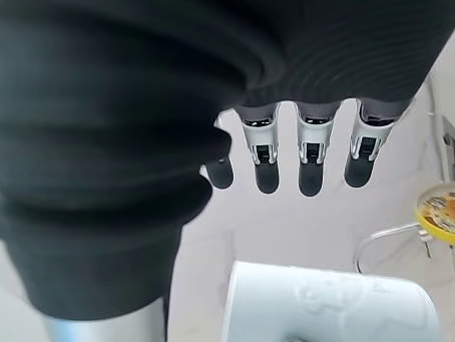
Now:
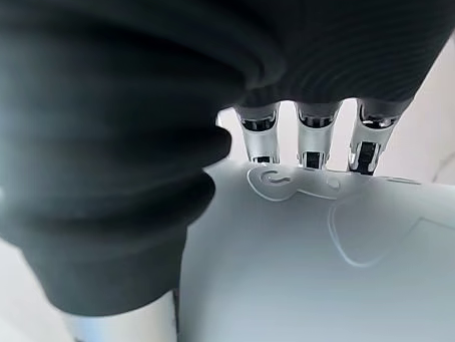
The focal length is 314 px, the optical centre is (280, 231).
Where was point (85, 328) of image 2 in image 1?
on the gripper
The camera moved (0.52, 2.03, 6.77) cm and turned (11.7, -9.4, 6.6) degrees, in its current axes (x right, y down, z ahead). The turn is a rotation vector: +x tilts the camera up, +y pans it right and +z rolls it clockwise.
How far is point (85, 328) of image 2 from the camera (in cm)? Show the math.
In image 1: it moves with the camera, so can't triangulate
Depth ≈ 7.5 cm
